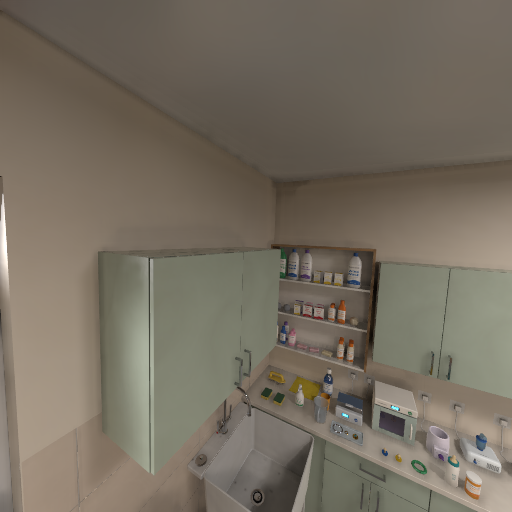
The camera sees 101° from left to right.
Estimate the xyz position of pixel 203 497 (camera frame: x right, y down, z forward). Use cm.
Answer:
(-34.1, 156.7, 137.0)

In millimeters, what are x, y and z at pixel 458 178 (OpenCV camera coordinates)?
(1345, -515, 1402)

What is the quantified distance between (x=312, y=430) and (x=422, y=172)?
1948 millimetres

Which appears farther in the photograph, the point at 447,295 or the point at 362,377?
the point at 362,377

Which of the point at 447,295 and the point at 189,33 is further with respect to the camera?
the point at 447,295

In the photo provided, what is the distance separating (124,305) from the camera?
67.6 centimetres

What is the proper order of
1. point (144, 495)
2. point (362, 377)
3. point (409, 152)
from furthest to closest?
point (362, 377) > point (409, 152) > point (144, 495)

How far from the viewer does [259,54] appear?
0.615m

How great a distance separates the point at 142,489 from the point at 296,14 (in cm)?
181.4

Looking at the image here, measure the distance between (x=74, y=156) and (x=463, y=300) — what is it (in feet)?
6.461

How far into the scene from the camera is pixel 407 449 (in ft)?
4.354

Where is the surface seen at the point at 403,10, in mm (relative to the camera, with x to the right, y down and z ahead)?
(339, -564, 485)

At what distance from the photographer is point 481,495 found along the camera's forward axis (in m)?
1.096

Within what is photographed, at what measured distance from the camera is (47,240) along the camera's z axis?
0.621 m

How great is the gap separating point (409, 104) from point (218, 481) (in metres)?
2.164

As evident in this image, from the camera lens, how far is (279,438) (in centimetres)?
152.7

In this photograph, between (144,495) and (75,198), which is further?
(144,495)

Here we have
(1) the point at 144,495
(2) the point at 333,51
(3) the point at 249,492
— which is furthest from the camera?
(3) the point at 249,492

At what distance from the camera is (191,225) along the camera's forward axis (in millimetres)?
1110

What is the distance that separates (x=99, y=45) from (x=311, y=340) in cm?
213.8

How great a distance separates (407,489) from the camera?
1.209 m

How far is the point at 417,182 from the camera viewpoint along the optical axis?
4.942 ft

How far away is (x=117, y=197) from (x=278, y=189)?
1491 millimetres
